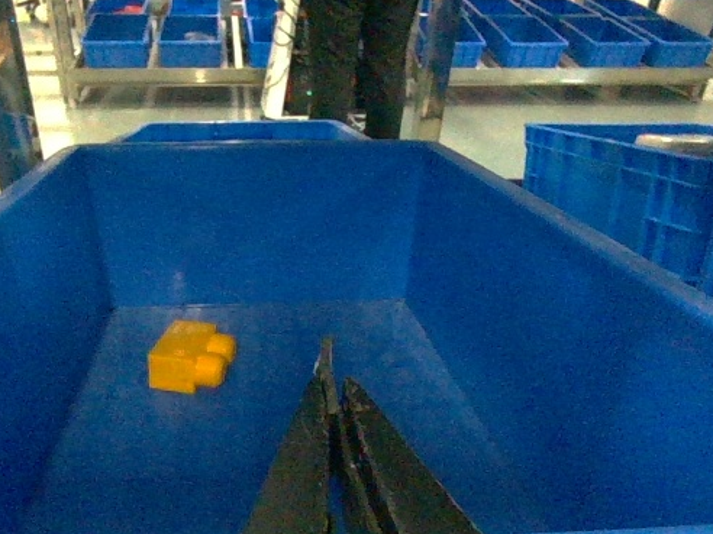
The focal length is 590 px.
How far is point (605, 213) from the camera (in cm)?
75.5
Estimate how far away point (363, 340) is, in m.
0.543
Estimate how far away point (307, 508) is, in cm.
7.0
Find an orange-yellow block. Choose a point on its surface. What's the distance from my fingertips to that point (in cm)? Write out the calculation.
Where the fingertips would meet: pixel (328, 403), depth: about 10.0 cm
Orange-yellow block: pixel (190, 355), depth: about 45.9 cm
Forward = object depth - fingertip depth = 45.9 - 10.0 = 35.9 cm
Right of the fingertips: about -7.7 cm
Down from the fingertips: about 4.3 cm
Straight-line distance = sqrt(forward^2 + right^2 + down^2) = sqrt(35.9^2 + (-7.7)^2 + 4.3^2) = 37.0 cm
